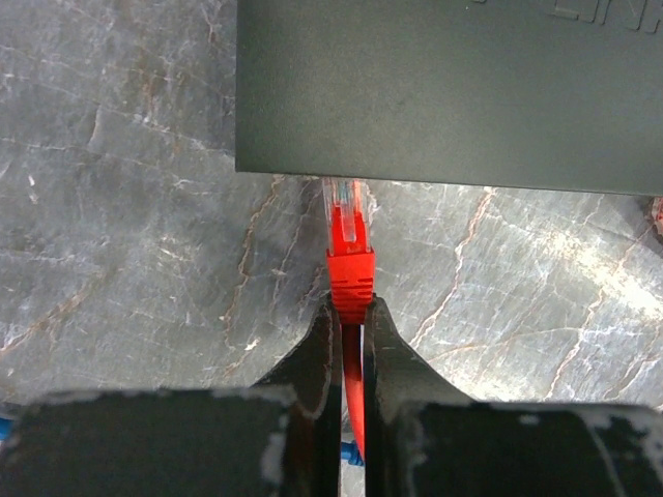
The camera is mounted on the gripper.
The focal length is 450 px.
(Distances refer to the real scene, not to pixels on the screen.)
The direct distance between the spot at (381, 296) and the spot at (588, 177) works out to 74 mm.
The direct distance between the spot at (633, 41) and the spot at (279, 81) works out to 94 mm.
The direct distance between the spot at (24, 24) and the spot at (297, 142) works out to 71 mm.
The camera is separated from the spot at (297, 142) by 117 mm.
The spot at (24, 24) has a depth from the camera of 114 mm.
Along the camera's viewing axis, the spot at (381, 296) is 155 mm out.
Looking through the camera, the spot at (588, 177) is about 124 mm away.
